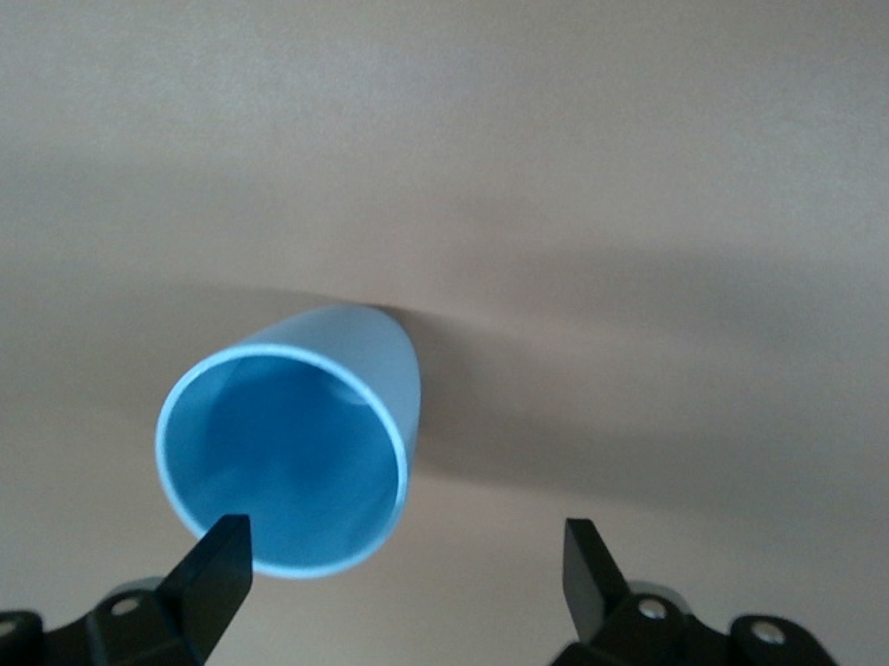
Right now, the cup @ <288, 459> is 8 centimetres from the gripper tips.
